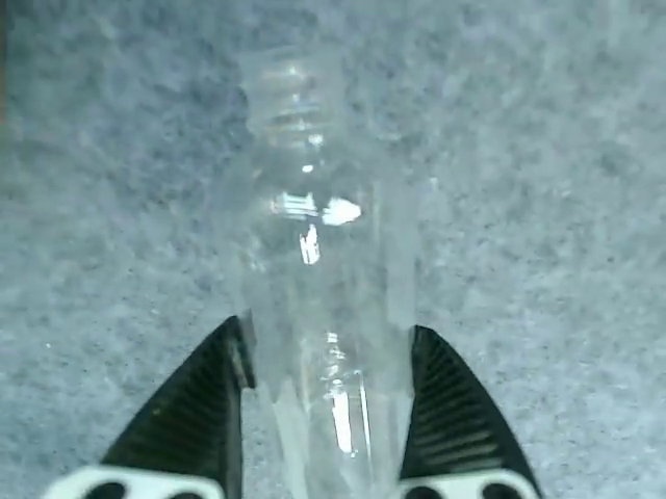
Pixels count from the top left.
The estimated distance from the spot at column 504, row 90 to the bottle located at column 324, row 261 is 6 cm.
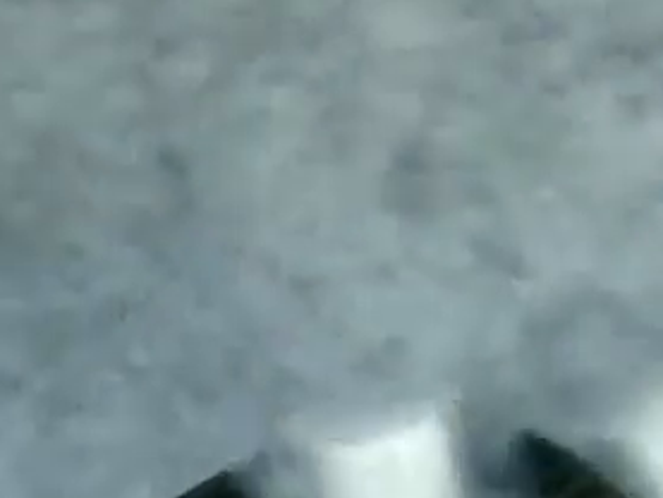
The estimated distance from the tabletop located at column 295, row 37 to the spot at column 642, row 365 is 5 cm.
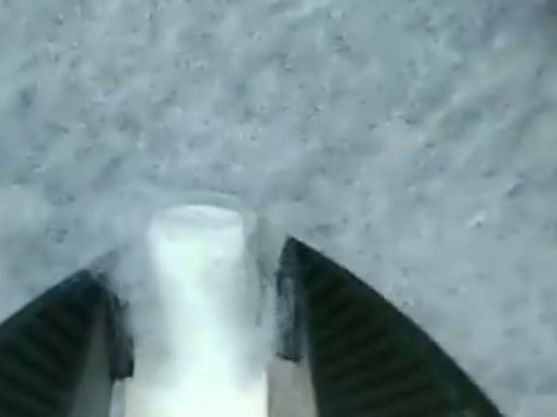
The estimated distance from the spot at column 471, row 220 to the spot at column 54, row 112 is 7 cm.
